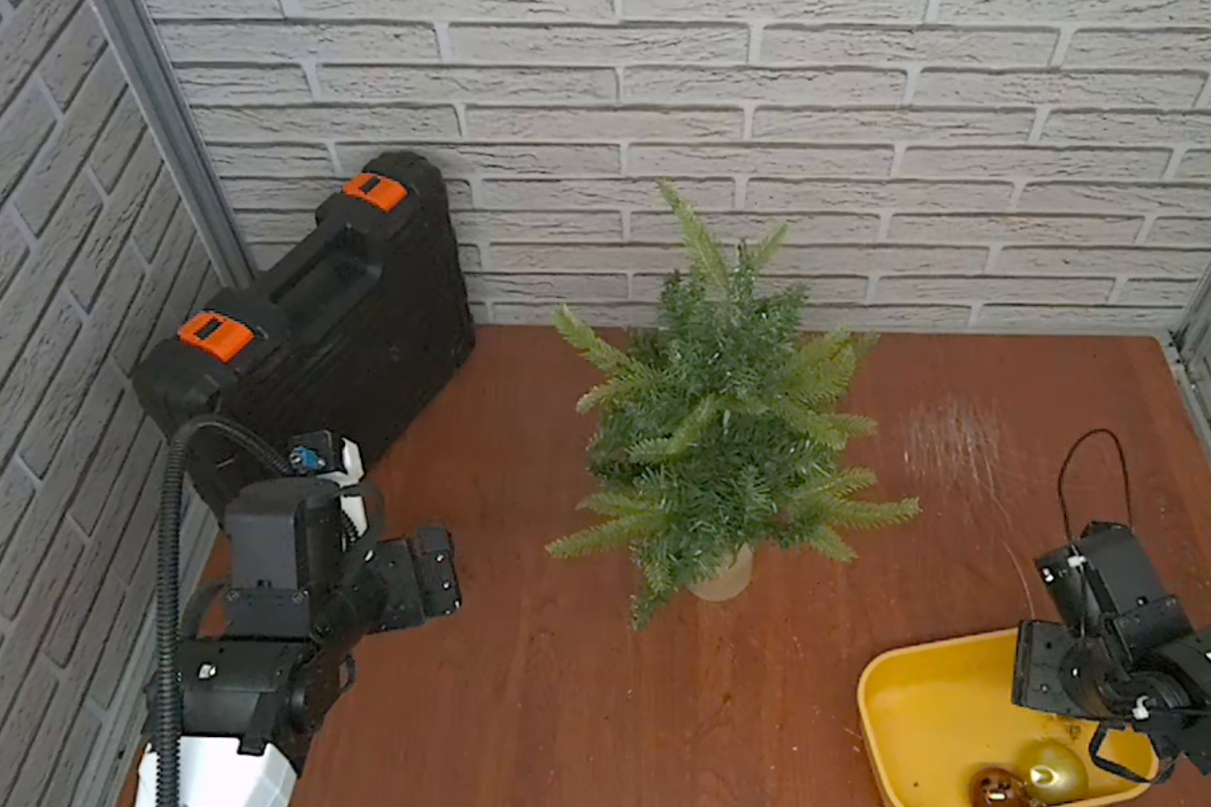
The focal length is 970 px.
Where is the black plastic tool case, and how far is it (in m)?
(347, 328), 0.935 m
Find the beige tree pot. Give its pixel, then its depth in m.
(736, 576), 0.970 m
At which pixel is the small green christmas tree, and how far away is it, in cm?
(708, 441), 82.8 cm
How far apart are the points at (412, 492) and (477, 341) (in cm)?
22.8
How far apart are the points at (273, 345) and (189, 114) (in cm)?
34.7
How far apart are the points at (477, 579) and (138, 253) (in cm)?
47.7
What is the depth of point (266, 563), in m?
0.553
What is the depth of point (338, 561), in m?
0.597
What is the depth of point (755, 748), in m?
0.899
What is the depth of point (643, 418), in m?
0.749
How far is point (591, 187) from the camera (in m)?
1.113
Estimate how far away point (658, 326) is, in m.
0.825
